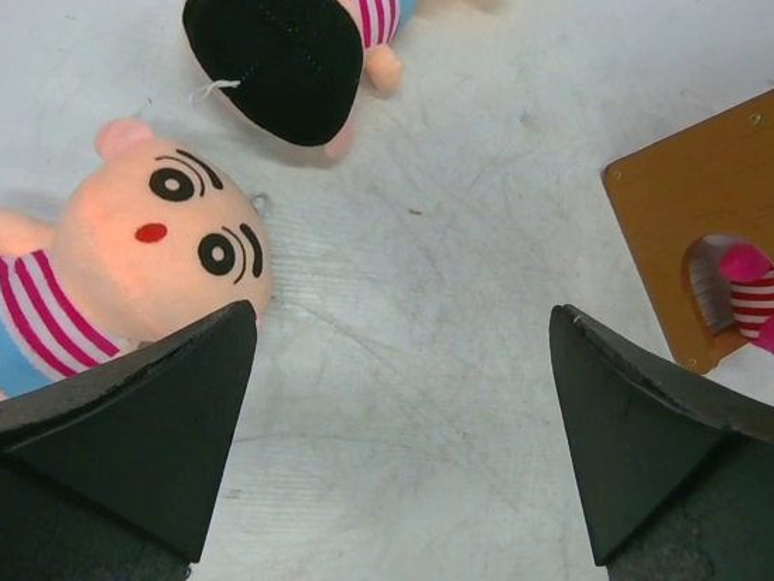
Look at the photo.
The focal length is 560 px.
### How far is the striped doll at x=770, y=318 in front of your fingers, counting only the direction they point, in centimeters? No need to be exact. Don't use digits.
Fifteen centimetres

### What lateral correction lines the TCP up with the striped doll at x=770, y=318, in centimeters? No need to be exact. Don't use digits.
Right by twenty-six centimetres

